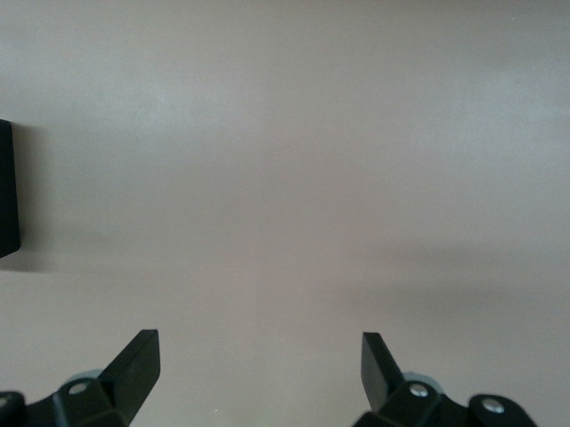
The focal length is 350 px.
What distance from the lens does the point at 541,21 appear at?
1.660 ft

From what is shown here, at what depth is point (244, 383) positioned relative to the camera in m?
0.626

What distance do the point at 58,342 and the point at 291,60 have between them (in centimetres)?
64.6

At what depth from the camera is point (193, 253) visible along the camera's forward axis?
1.929ft

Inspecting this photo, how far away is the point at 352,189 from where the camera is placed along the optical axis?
0.559m

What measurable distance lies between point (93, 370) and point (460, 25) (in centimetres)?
85.3

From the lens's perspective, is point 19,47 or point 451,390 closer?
point 19,47

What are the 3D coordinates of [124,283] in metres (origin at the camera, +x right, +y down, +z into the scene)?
(-0.287, 0.120, 0.603)

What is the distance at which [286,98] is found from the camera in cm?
53.9

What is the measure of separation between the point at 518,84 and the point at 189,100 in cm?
51.1

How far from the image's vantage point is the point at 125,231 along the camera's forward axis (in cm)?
58.7

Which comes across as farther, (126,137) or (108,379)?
(126,137)

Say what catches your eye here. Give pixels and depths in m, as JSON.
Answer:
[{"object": "box", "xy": [7, 191], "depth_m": 0.558}]

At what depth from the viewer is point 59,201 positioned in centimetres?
58.2

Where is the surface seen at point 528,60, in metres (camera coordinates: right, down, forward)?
(0.364, -0.233, 0.516)

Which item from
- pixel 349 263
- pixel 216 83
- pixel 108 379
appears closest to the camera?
pixel 108 379

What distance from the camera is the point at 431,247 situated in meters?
0.570

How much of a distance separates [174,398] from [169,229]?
0.321m
